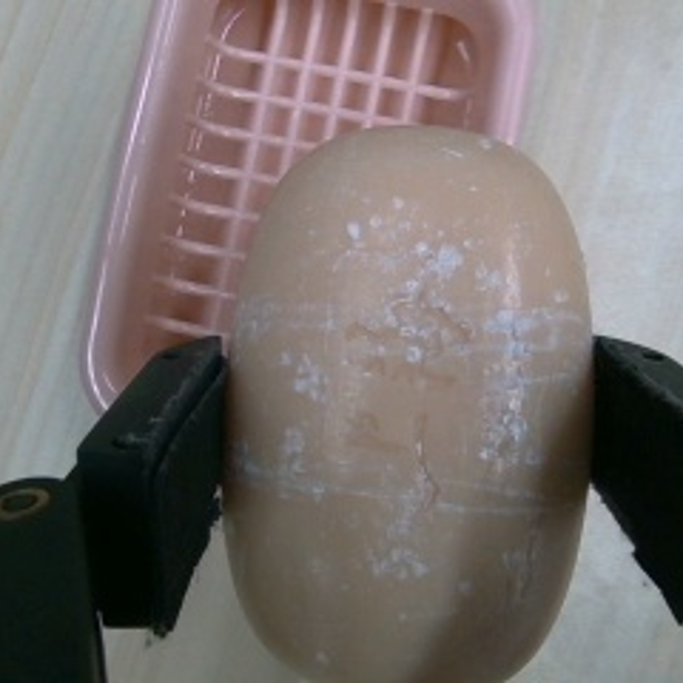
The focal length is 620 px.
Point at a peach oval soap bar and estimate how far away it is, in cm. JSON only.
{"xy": [411, 391], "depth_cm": 7.8}
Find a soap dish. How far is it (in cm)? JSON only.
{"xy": [271, 75], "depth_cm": 15.5}
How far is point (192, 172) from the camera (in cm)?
15.0
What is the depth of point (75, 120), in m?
0.17
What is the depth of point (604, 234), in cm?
16.4
